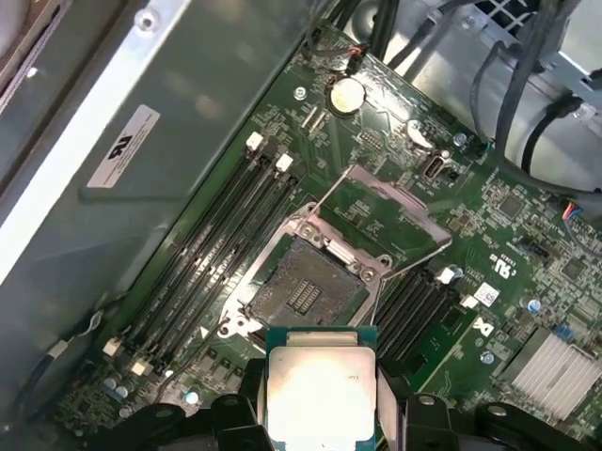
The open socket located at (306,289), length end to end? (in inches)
5.1 inches
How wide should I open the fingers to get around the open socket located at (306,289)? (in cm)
7.9 centimetres
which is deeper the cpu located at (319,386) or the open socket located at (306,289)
The open socket
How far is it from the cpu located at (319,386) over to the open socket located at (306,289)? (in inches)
3.5 inches
